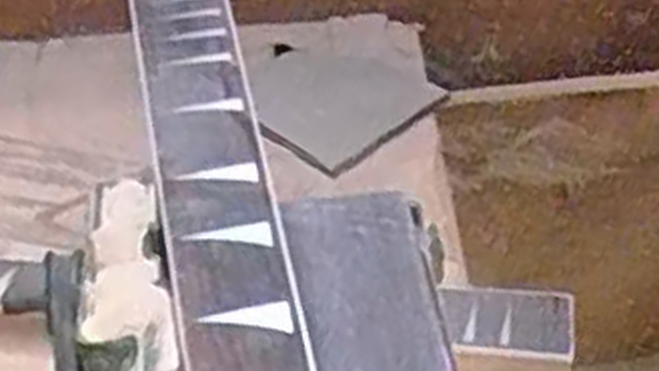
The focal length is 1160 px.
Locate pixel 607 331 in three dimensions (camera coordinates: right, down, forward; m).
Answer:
(0.385, 0.203, 1.580)

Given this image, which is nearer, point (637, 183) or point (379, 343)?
point (379, 343)

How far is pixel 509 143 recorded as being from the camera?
1.174 meters

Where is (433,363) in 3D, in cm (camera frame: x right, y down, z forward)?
(4.1, 7.1, 45.8)

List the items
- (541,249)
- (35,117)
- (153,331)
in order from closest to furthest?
(153,331), (35,117), (541,249)

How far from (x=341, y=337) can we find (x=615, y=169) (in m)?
0.853

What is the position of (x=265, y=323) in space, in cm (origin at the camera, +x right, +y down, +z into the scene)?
(-2.4, 5.2, 44.4)

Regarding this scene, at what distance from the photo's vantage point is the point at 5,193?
993 millimetres

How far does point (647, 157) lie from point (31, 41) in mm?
659

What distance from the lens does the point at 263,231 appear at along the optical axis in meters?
0.490

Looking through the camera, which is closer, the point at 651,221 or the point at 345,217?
the point at 345,217

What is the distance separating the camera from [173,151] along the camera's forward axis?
56.1 cm

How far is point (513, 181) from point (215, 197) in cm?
74.9

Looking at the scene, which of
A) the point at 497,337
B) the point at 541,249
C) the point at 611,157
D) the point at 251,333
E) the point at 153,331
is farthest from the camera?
the point at 541,249

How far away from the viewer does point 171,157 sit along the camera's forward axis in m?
0.557

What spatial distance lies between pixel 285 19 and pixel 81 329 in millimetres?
689

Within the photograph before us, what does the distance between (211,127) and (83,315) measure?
112mm

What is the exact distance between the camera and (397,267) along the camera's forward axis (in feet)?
1.658

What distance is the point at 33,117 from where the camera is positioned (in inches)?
42.43

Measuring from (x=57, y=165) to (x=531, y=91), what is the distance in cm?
45.4

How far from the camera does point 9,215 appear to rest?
97.0cm

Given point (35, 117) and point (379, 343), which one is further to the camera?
point (35, 117)

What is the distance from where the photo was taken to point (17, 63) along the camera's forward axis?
116.5 cm
